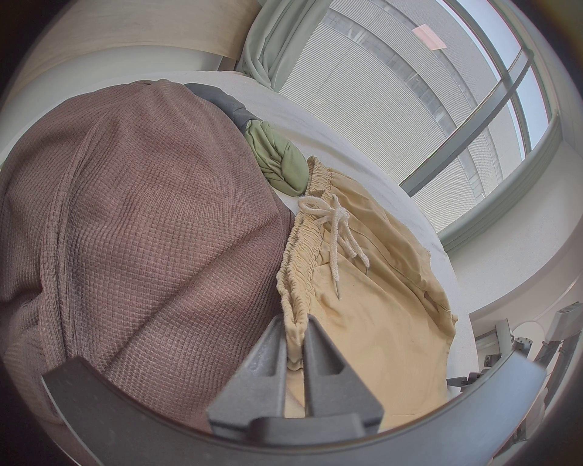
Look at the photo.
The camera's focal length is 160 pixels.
1. Give an estimate of the distance between the spot at (253, 265) and the spot at (181, 214). (Unit: mm) Leave out the unit.
54
2. Give an estimate of the distance between the spot at (287, 113) and the spot at (238, 268). (Unit: mm) Leave out the unit.
592
3. Give an estimate of the distance between the spot at (284, 112) and the spot at (239, 247). (Unit: mm) Leave out the unit.
558
4. depth of the spot at (181, 214)
(Unit: mm) Leave out the unit.
75
5. Looking at this photo, what's the depth of the spot at (342, 156) in mm? Leave out the unit.
459
6. Which sits in front relative to the camera, the spot at (284, 112) or the spot at (253, 265)?
spot at (253, 265)
7. In this picture, how far from the camera is the spot at (287, 113) in mm? Leave out the unit.
475
8. Depth reading at the spot at (238, 268) in mm? Leave out the unit.
94
